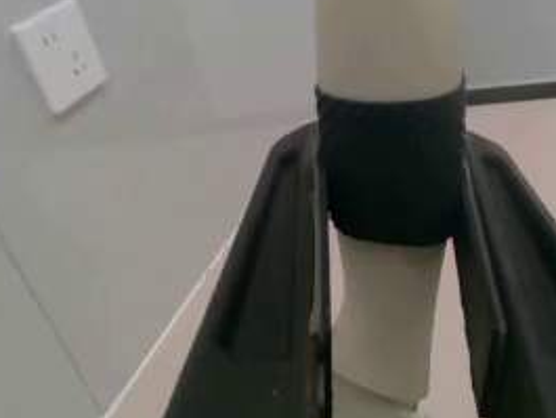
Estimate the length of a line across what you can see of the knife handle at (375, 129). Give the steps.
True size ~ 2.2 cm
Endpoints: (318, 131), (463, 127)
Size in pixels = sqrt((463 - 318)**2 + (131 - 127)**2) = 145 px
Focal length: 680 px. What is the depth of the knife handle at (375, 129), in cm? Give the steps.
Distance from the camera = focal length * true size / size in pixels = 680 * 2.2 / 145 = 10.3 cm
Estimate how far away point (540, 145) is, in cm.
90.3
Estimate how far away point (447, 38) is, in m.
0.100
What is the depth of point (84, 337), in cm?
63.4
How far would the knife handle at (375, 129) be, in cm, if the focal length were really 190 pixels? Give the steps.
Distance from the camera = focal length * true size / size in pixels = 190 * 2.2 / 145 = 2.9 cm
